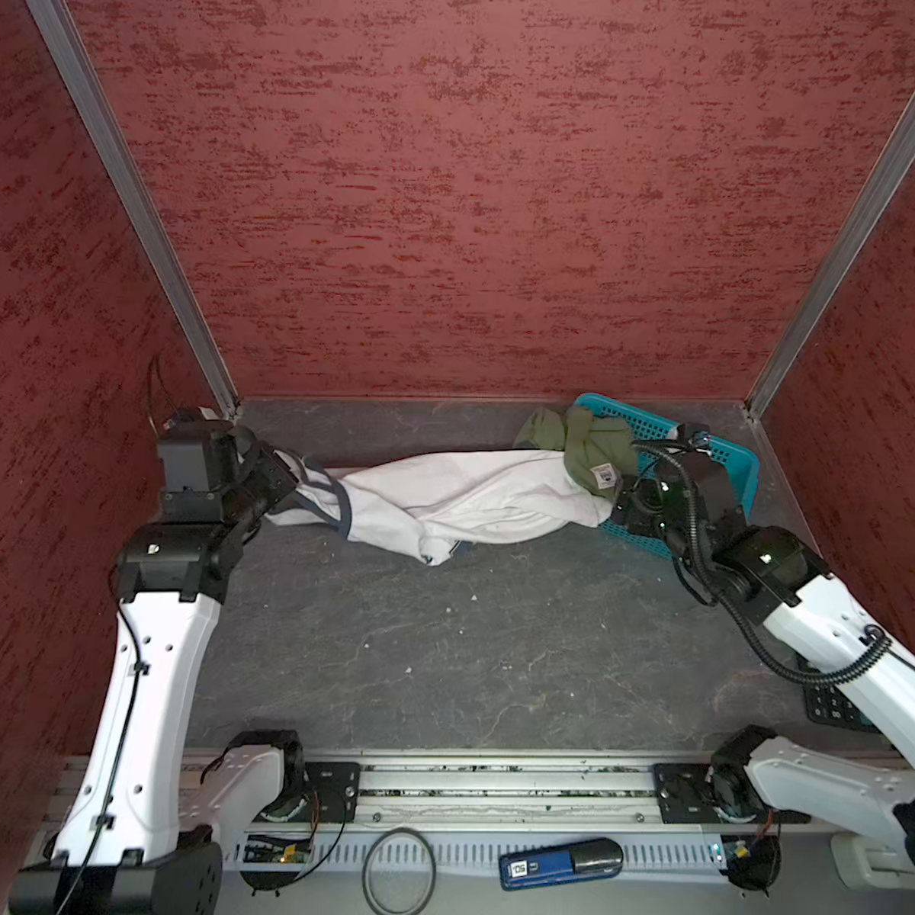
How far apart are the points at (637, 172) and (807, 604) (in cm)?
70.4
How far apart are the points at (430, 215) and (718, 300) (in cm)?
58.1
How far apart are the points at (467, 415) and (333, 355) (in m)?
0.32
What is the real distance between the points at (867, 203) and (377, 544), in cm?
96.7
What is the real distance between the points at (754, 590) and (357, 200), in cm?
82.1
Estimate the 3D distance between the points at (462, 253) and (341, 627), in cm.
67.7
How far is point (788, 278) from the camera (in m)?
1.05
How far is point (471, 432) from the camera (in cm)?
119.0
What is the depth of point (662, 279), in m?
1.02
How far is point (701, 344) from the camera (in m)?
1.16
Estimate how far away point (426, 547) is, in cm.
87.3
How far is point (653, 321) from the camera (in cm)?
111.1
